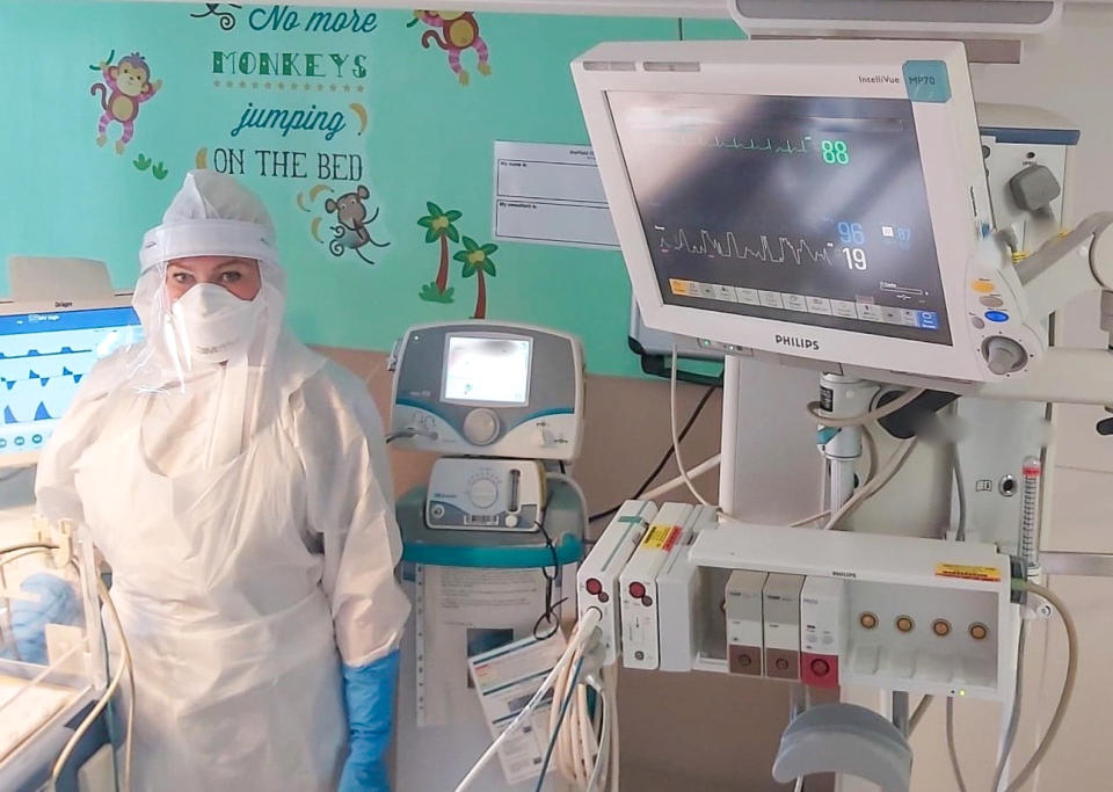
Compute the norm of the vector from the spot at (x=184, y=630) to the paper document near (x=467, y=630).
Options: 1.6 feet | 2.6 feet | 4.2 feet
Answer: 1.6 feet
How far does the white face mask lie from the point of view of this shot?
Options: 19.7 feet | 13.3 feet | 6.0 feet | 8.9 feet
Answer: 8.9 feet
Report the depth value at the paper document near (x=467, y=630).
Options: 9.7 feet | 89.9 feet | 20.3 feet | 42.8 feet
Answer: 9.7 feet
Which object lies further away from the lens, the spot at (x=123, y=212) or the spot at (x=184, y=630)?
Options: the spot at (x=123, y=212) | the spot at (x=184, y=630)
Answer: the spot at (x=123, y=212)
What's the range from the camera to the spot at (x=443, y=167)?
Options: 6.0 feet | 1.9 feet | 3.4 feet | 10.5 feet
Answer: 10.5 feet
